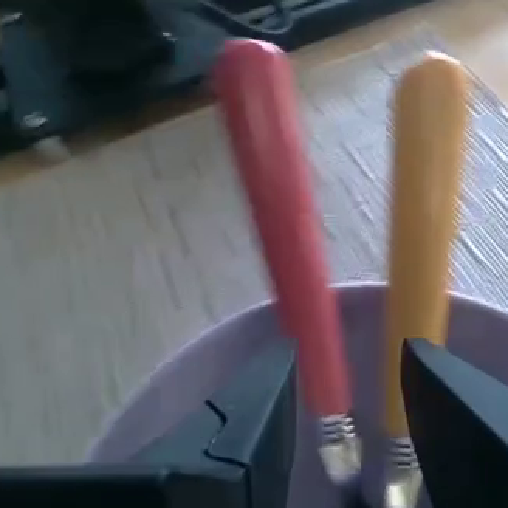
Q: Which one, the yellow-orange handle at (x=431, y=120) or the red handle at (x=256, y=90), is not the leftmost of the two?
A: The yellow-orange handle
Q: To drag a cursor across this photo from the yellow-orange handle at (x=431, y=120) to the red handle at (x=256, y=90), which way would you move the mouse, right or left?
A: Left
